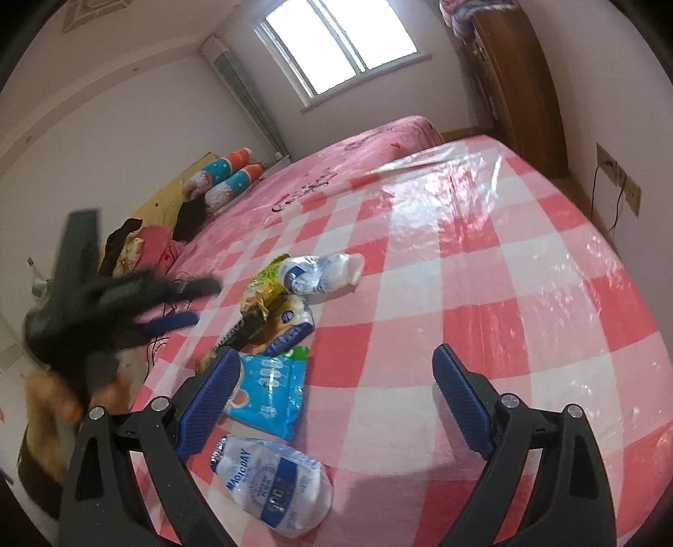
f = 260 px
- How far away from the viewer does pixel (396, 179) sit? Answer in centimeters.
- approximately 37.9 cm
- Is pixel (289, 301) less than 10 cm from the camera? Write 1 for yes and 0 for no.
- 0
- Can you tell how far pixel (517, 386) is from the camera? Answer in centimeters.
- approximately 10.7 cm
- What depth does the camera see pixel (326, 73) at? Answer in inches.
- approximately 83.8 in
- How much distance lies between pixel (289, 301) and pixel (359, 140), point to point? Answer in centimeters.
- approximately 136.6 cm
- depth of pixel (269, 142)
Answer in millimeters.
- approximately 2828 mm
